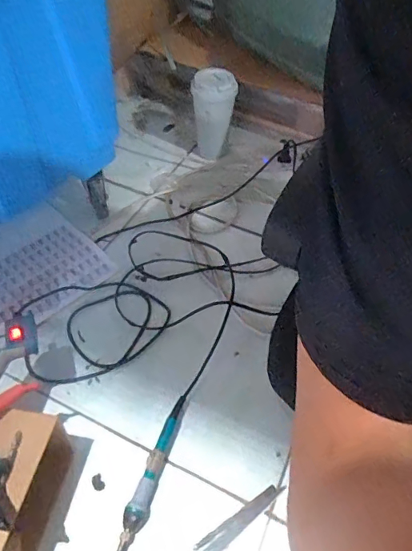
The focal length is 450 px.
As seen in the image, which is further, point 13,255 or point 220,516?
point 13,255

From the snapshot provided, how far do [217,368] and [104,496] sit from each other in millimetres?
207

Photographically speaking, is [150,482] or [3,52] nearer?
[150,482]

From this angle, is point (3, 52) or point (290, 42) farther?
point (290, 42)

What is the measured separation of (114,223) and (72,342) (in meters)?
0.24

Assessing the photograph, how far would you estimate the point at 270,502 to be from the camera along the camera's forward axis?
0.54 metres

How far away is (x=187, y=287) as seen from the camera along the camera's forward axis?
713 millimetres

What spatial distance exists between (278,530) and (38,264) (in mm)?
511

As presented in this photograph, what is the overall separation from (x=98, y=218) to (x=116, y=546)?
1.616 feet

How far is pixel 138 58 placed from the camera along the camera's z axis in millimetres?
953

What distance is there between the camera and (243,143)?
96.3 centimetres

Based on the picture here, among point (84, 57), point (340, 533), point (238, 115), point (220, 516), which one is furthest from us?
point (238, 115)

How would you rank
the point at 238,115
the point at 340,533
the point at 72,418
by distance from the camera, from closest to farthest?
1. the point at 340,533
2. the point at 72,418
3. the point at 238,115

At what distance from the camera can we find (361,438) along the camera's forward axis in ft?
0.58

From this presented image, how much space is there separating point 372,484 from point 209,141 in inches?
31.44

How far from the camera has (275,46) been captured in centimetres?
81.9

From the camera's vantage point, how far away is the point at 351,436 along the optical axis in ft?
0.58

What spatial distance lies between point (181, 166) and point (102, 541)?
63.9 cm

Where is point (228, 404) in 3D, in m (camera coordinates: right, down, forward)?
(0.031, 0.170, 0.612)

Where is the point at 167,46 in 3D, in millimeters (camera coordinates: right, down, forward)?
(-91, -545, 1020)

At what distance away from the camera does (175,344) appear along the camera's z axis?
0.65m

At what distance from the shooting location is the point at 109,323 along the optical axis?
680 millimetres

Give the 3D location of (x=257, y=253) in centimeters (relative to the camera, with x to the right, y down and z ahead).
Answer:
(9.1, -4.0, 78.0)
